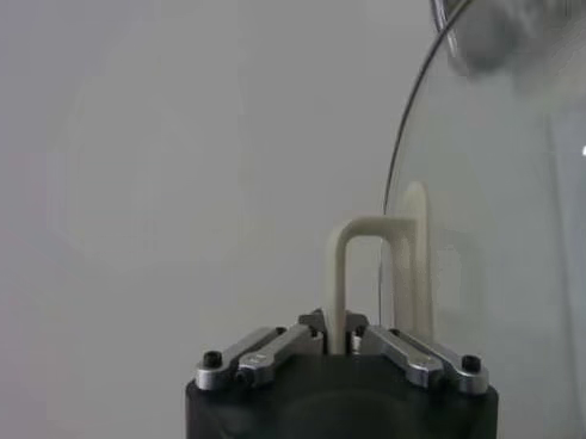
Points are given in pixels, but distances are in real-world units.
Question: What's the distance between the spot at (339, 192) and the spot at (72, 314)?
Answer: Straight line: 16.9 inches.

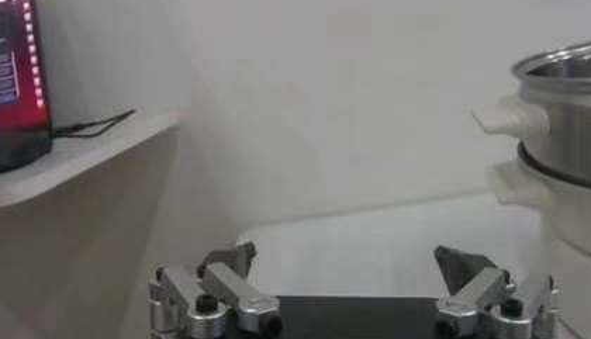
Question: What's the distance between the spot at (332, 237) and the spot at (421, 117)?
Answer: Straight line: 8.6 inches.

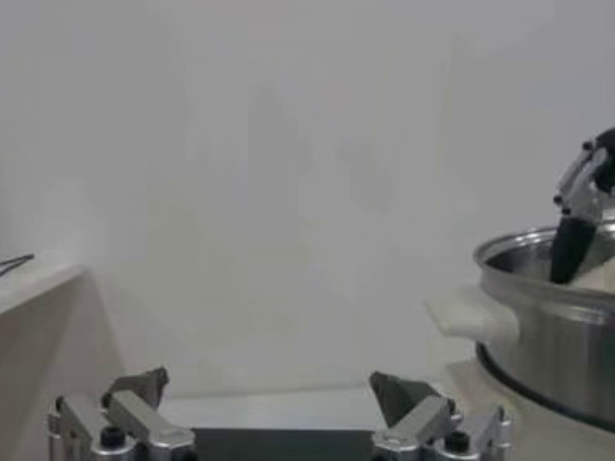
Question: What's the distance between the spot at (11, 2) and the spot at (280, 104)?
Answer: Straight line: 15.1 inches.

